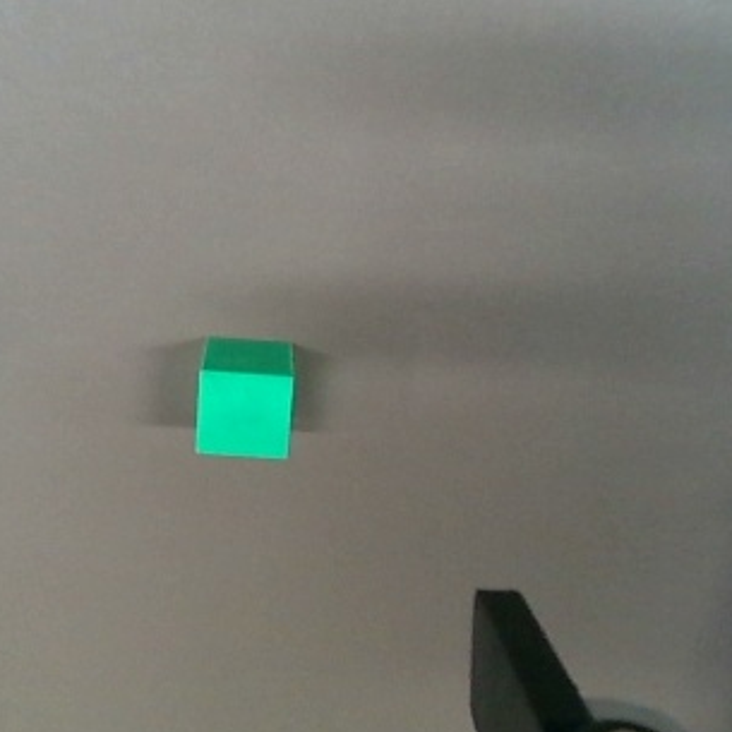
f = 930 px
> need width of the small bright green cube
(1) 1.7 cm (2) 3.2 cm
2
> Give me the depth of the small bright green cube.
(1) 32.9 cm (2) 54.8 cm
1
